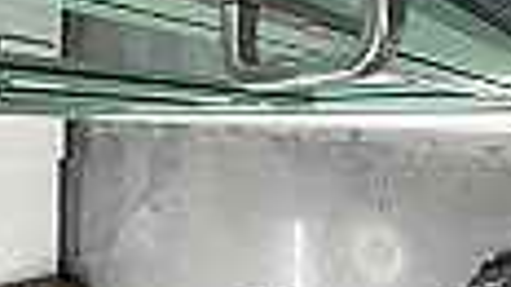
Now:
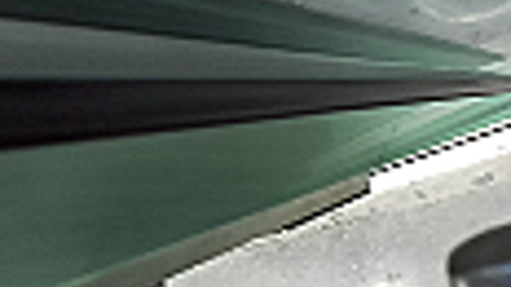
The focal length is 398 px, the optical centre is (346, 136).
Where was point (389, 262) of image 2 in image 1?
[385, 190]
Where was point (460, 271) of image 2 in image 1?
moved
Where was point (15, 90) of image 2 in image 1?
on the gripper
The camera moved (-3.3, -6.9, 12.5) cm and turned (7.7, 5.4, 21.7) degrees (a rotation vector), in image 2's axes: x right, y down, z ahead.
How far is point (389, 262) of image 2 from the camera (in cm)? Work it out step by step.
Same point in image 1: (385, 190)
Lens distortion: small
Without the rotation = (385, 190) rotated by (-7.7, -5.4, -21.7) degrees = (376, 232)
Shift in y = 232 - 262 = -30 px
Pixels from centre = 232 - 136 = 96 px
Depth = (focal length · move down - pixels from centre · move ahead) / shift = (398 · (-6.9) - 96 · 12.5) / (-30) = (-2746.2 - 1200) / (-30) = -3946.2 / (-30) = 131.5 cm
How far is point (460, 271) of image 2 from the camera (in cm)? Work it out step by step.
Same point in image 1: it moved, so can't triangulate
Depth ≈ 9.7 cm
